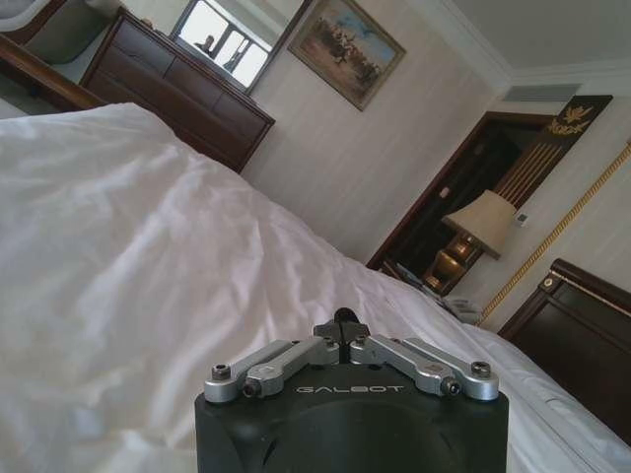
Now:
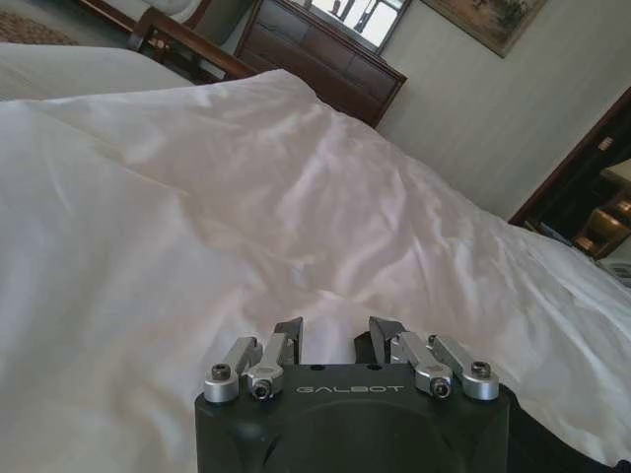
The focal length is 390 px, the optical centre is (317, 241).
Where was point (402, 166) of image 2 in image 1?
[264, 216]
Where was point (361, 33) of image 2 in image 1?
[231, 72]
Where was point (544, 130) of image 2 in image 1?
[397, 178]
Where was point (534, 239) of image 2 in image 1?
[392, 285]
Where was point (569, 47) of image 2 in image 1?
[413, 109]
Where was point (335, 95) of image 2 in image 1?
[202, 131]
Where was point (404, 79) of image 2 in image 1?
[273, 121]
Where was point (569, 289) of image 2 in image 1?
[421, 337]
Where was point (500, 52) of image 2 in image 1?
[359, 106]
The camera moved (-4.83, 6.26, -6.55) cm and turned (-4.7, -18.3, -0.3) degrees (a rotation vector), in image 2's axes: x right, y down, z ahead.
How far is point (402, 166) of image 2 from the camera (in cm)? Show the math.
Same point in image 1: (264, 216)
Lens distortion: small
Without the rotation = (264, 216) rotated by (4.7, 18.3, 0.3) degrees = (390, 183)
Disparity in y = 183 - 166 = 17 px
Pixels from centre = 183 - 241 = -58 px
Depth = (focal length * move down - pixels from centre * move ahead) / disparity = (390 * 6.26 - (-58) * (-6.55)) / 17 = (2441.4 - 379.9) / 17 = 2061.5 / 17 = 121.3 cm
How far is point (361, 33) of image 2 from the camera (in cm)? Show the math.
Same point in image 1: (231, 72)
Lens distortion: small
Without the rotation = (231, 72) rotated by (4.7, 18.3, 0.3) degrees = (357, 36)
Disparity in x = 357 - 361 = -4 px, too small to triangulate
Depth ~ 300.6 cm
